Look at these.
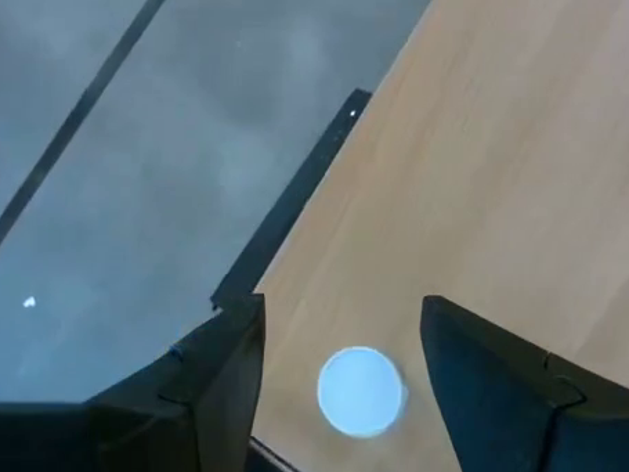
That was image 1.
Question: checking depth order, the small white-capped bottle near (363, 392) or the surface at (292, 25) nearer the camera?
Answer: small white-capped bottle near (363, 392)

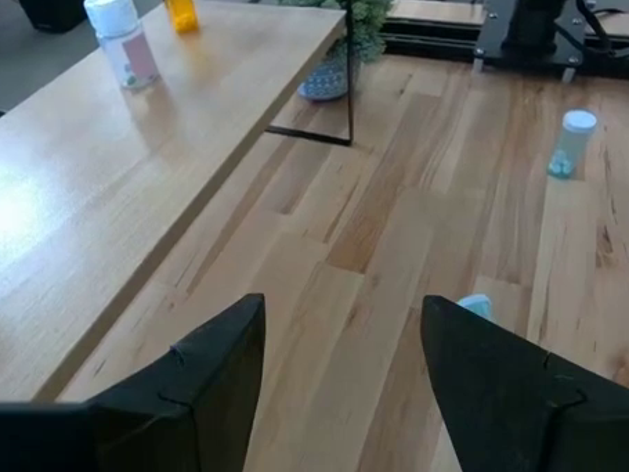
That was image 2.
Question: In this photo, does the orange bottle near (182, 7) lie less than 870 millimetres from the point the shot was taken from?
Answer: Yep.

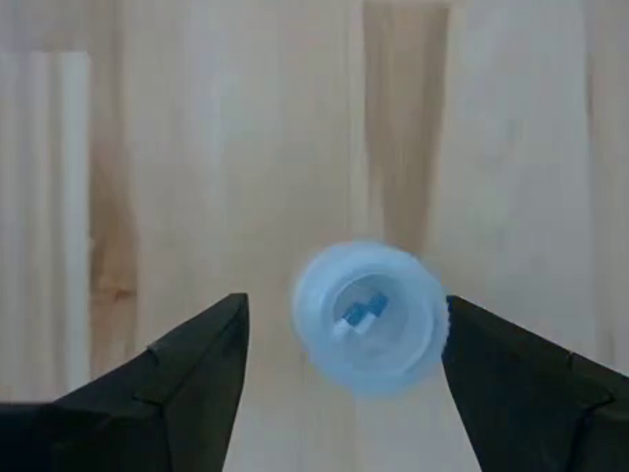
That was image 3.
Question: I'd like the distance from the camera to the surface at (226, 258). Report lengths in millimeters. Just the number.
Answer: 151

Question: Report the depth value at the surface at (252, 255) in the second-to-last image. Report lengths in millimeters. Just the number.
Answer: 411

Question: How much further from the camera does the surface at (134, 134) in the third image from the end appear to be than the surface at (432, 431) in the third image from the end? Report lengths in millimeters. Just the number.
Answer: 778

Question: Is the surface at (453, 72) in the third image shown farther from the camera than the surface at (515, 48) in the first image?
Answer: Nope.

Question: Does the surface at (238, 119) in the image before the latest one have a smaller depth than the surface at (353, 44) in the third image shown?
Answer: Nope.

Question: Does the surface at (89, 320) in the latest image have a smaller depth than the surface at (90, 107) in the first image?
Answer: Yep.

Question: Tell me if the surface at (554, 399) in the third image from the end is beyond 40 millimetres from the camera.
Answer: Yep.

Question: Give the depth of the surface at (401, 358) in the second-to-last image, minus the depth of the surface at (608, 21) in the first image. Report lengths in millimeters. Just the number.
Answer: 124

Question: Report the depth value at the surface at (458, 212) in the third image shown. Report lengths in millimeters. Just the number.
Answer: 159

